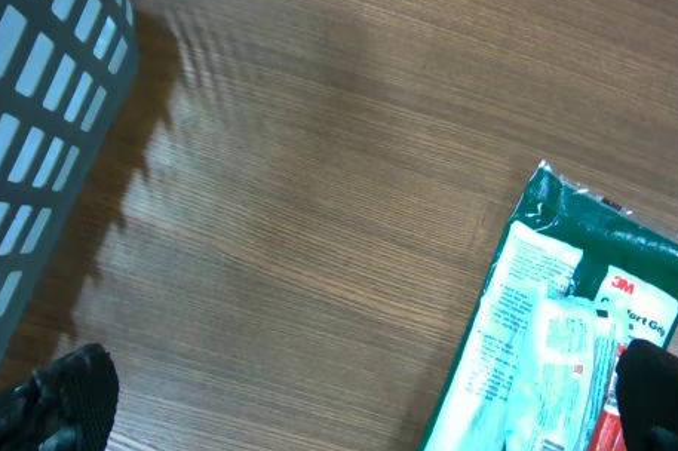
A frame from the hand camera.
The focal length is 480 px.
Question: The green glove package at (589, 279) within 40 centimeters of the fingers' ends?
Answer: yep

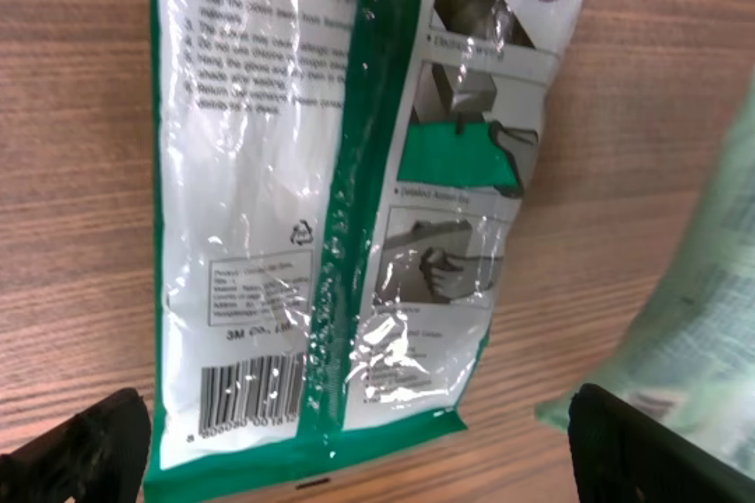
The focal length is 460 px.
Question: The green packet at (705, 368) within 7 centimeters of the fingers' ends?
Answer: nope

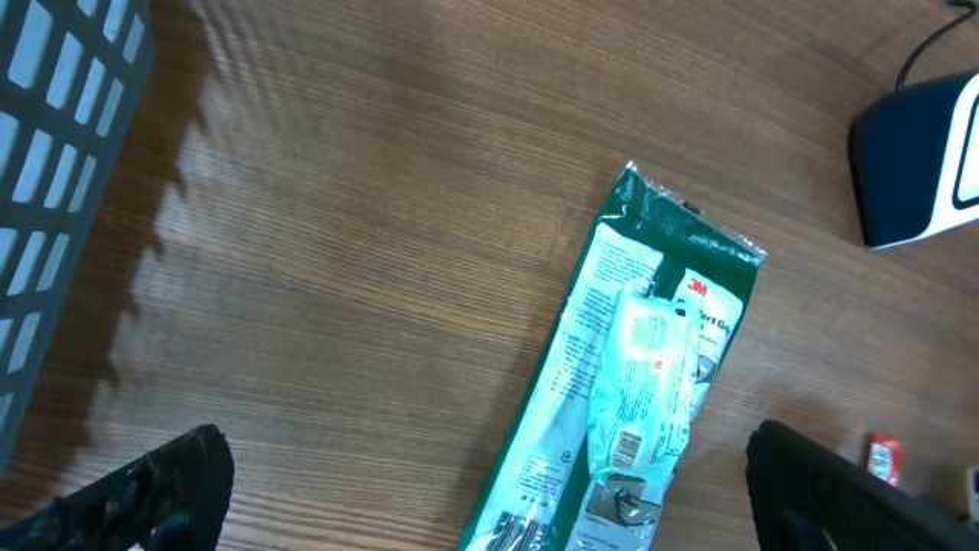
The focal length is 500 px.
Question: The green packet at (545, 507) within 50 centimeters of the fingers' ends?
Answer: yep

